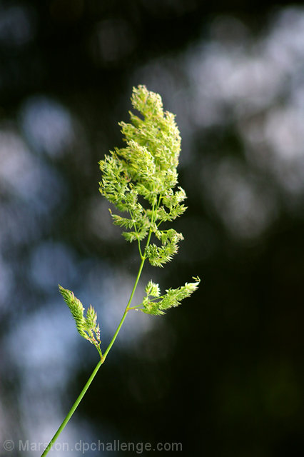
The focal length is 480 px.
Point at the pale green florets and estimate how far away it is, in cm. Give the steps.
Location: (150, 186)
Edge pixels: (140, 86), (161, 313)
Span in pixels = sqrt((161 - 140)^2 + (313 - 86)^2) = 228 px
True span: about 8.5 cm
Distance = focal length * true span / span in pixels = 480 * 8.5 / 228 = 17.9 cm
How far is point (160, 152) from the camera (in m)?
0.18
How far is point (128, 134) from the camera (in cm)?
18.8
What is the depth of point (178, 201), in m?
0.18
